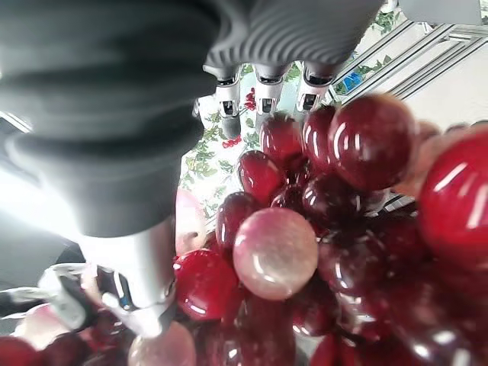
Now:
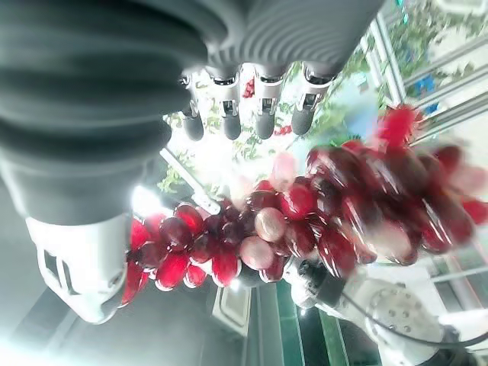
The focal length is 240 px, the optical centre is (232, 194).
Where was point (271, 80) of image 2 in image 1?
on the gripper
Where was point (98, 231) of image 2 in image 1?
on the gripper
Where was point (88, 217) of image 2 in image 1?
moved
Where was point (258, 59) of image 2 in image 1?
on the gripper
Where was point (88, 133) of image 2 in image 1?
on the gripper
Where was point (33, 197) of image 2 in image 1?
moved
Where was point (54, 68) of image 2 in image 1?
on the gripper
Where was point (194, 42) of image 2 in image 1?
on the gripper
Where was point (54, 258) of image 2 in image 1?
on the gripper
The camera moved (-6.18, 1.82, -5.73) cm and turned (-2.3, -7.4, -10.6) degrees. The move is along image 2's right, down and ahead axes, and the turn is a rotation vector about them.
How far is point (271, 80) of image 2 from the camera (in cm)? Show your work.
Match in image 1: it moves with the camera, so can't triangulate
Estimated depth ≈ 14.5 cm
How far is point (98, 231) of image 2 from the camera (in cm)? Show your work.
Match in image 1: it moves with the camera, so can't triangulate
Estimated depth ≈ 9.3 cm
